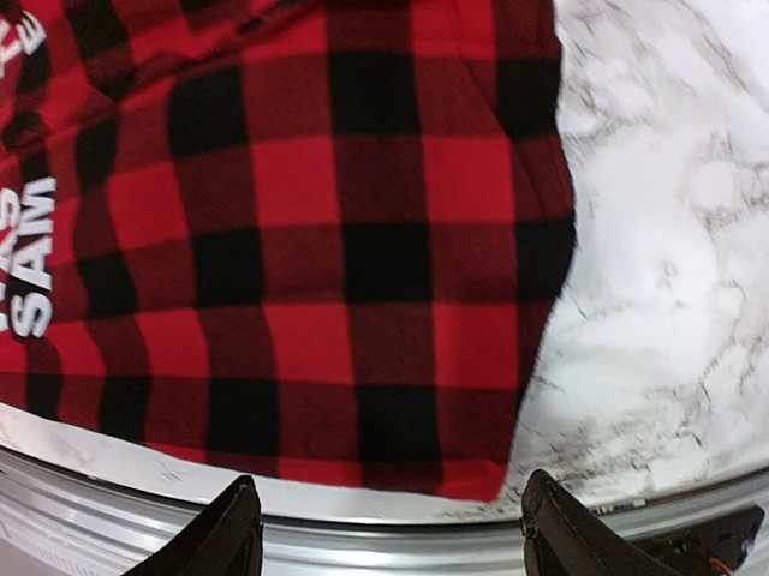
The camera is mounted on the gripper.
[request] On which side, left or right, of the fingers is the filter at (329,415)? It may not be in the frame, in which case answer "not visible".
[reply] not visible
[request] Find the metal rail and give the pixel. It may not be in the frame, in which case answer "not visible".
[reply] (361,540)
